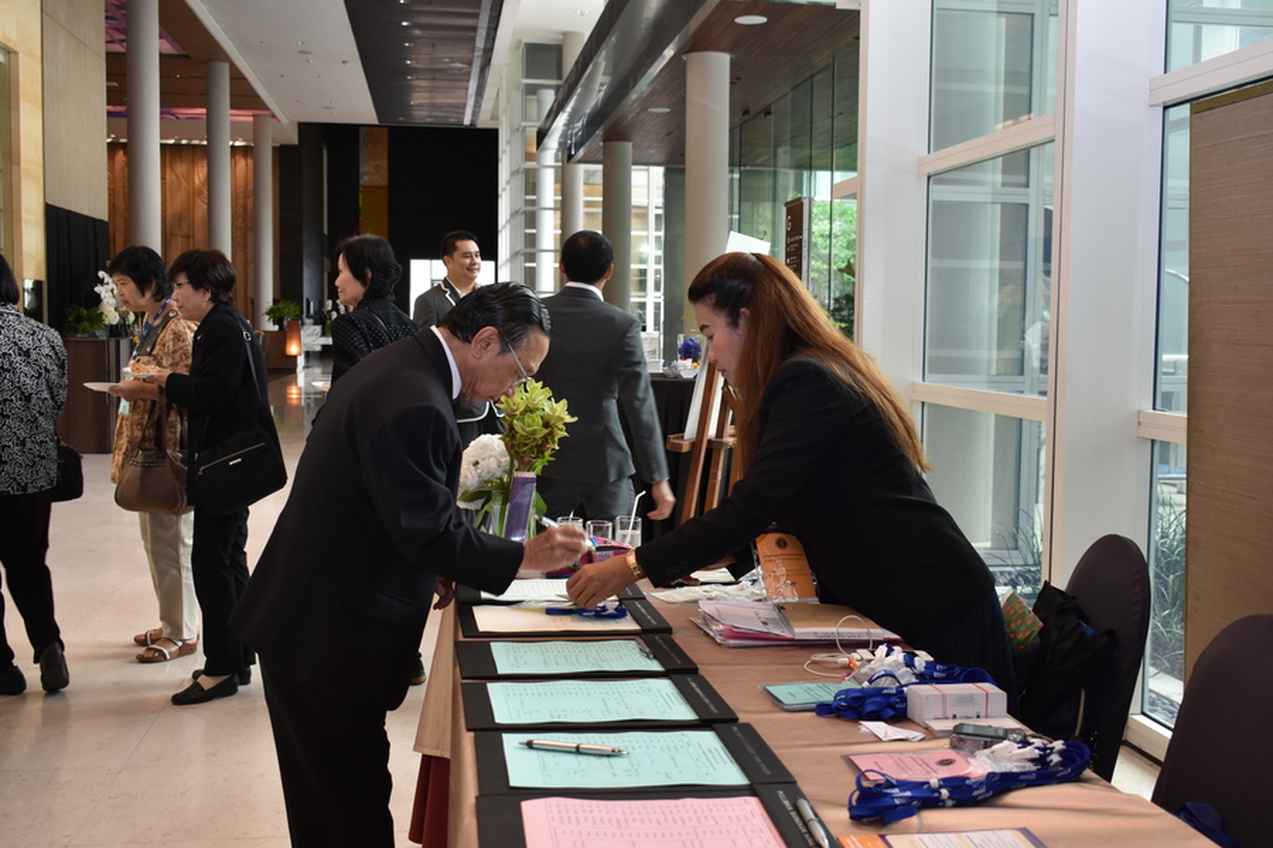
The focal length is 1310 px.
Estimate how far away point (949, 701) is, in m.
1.911
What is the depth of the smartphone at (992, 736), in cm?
183.9
